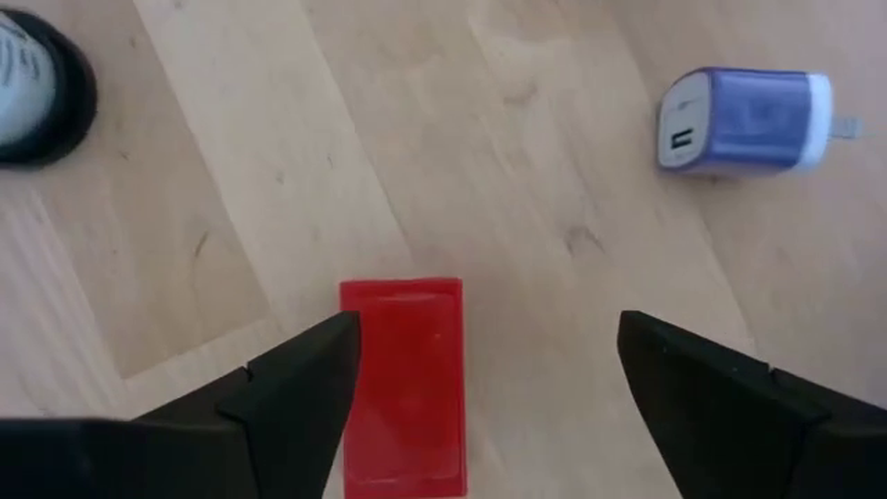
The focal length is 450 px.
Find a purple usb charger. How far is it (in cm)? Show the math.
Position in the image: (744, 121)
Endpoints: (758, 69), (758, 173)
Span in the image = 173 - 69 = 104 px
Actual span ≈ 2.8 cm
Depth = focal length * actual span / span in the image = 450 * 2.8 / 104 = 12.1 cm
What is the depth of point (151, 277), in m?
0.133
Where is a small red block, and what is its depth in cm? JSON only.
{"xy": [404, 384], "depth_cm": 12.2}
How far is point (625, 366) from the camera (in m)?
0.104
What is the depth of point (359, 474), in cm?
12.2
